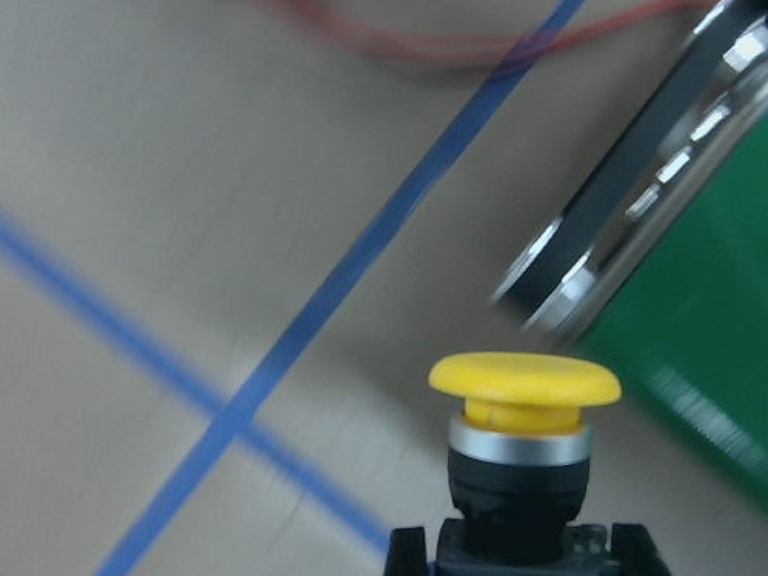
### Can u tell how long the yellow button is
35 millimetres.

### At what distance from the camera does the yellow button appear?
141 millimetres.

